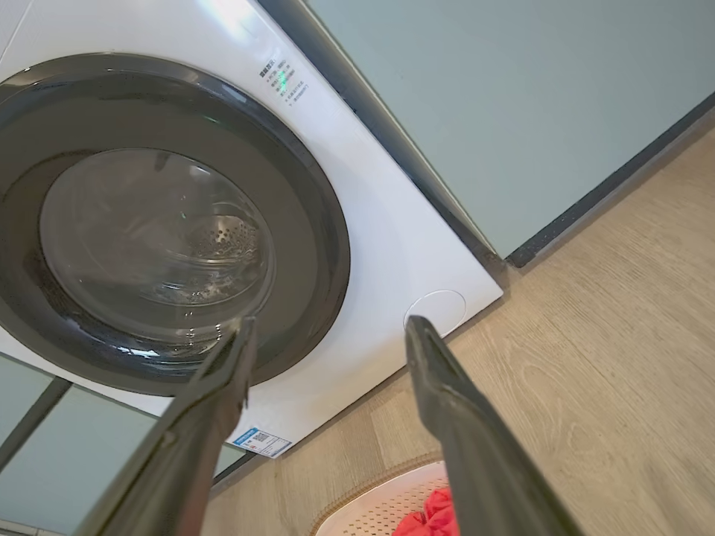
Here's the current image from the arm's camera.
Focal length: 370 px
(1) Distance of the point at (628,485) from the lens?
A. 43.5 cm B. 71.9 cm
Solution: A
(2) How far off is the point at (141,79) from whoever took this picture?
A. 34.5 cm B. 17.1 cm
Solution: A
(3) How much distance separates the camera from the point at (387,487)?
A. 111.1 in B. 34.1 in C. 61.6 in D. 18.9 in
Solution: D
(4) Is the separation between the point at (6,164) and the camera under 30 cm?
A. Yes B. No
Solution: B
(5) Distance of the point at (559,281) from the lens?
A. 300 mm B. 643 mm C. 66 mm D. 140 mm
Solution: B
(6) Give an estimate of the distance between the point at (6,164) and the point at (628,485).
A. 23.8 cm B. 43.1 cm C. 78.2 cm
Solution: C
